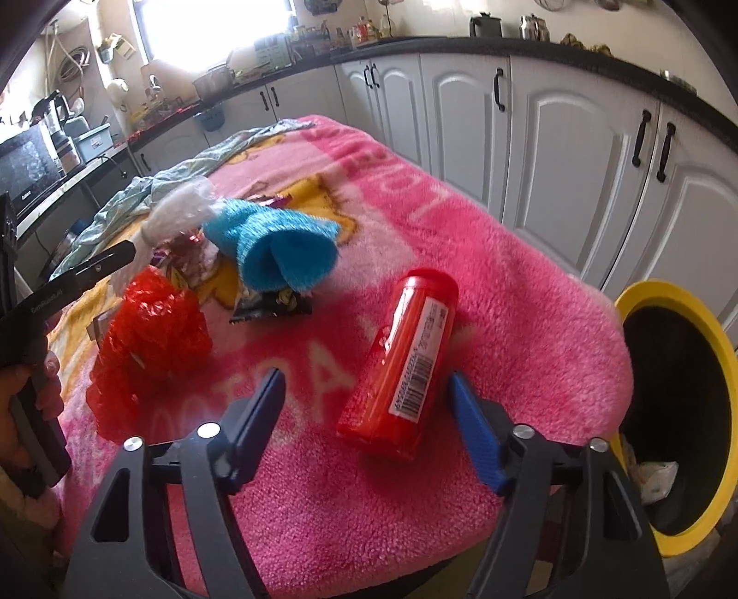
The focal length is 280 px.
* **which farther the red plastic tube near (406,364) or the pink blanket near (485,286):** pink blanket
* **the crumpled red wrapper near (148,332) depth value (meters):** 0.119
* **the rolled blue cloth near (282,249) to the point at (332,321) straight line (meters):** 0.051
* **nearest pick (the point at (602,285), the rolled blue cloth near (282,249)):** rolled blue cloth near (282,249)
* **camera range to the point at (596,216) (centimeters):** 48.0
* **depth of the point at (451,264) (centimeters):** 17.5
